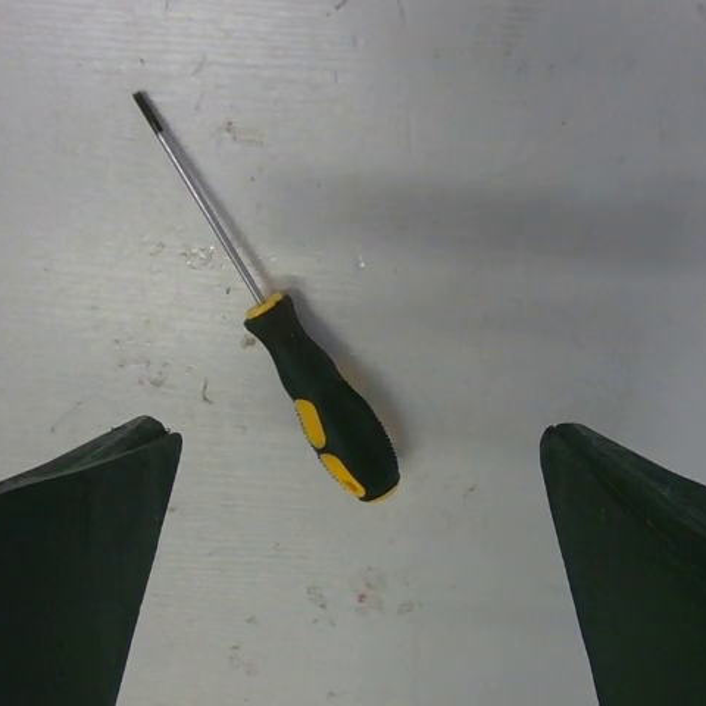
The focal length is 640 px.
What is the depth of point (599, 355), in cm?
23.1
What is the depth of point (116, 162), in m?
0.21
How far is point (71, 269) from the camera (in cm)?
22.3
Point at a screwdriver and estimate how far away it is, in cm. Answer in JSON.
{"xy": [344, 433], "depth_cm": 22.2}
